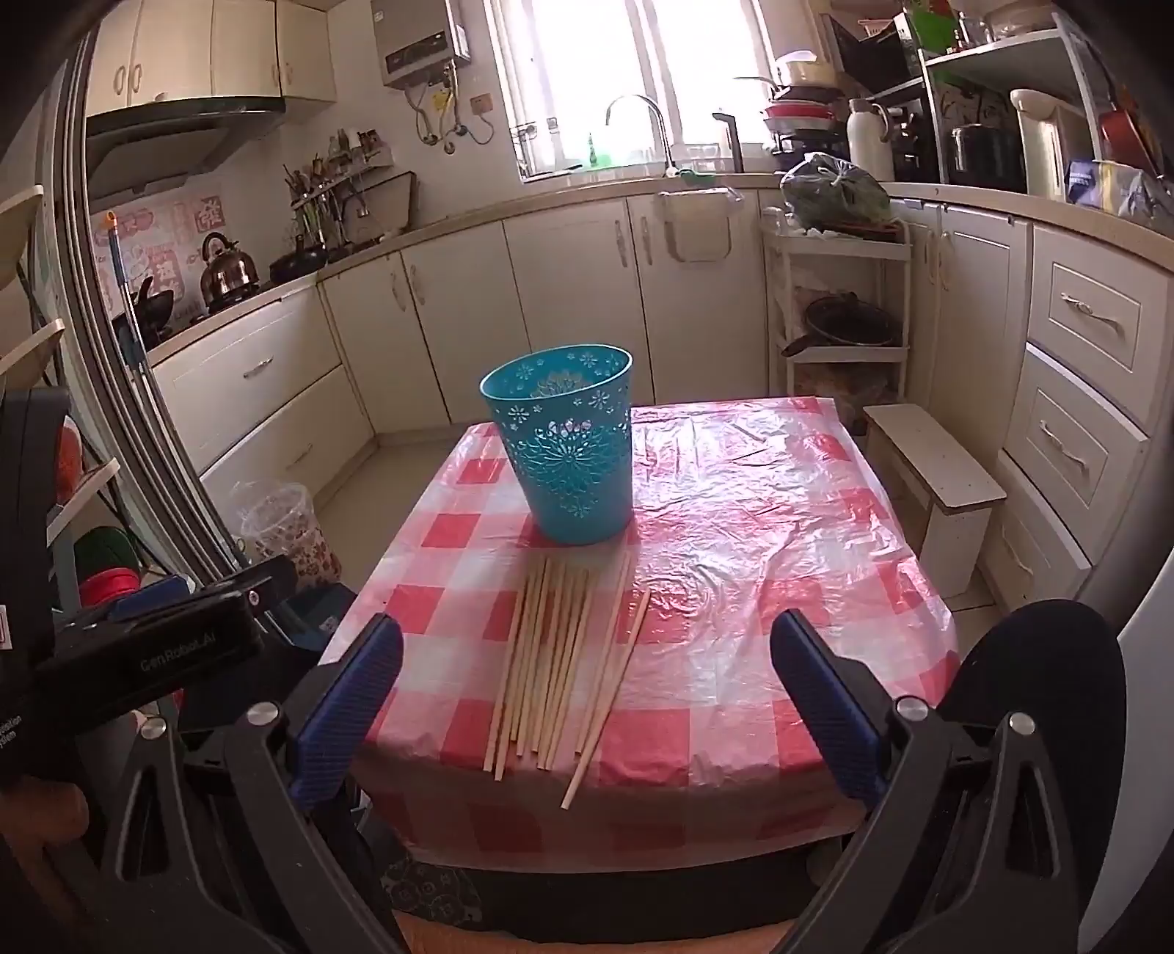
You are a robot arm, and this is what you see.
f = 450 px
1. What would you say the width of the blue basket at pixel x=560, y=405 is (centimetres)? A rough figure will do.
About 11 centimetres across.
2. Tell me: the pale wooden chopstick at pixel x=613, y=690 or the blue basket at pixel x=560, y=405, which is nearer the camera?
The nearer one is the pale wooden chopstick.
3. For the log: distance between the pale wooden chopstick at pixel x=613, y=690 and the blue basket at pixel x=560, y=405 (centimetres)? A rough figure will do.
About 21 centimetres, straight-line.
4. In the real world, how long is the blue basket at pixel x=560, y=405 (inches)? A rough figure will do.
About 7 inches.
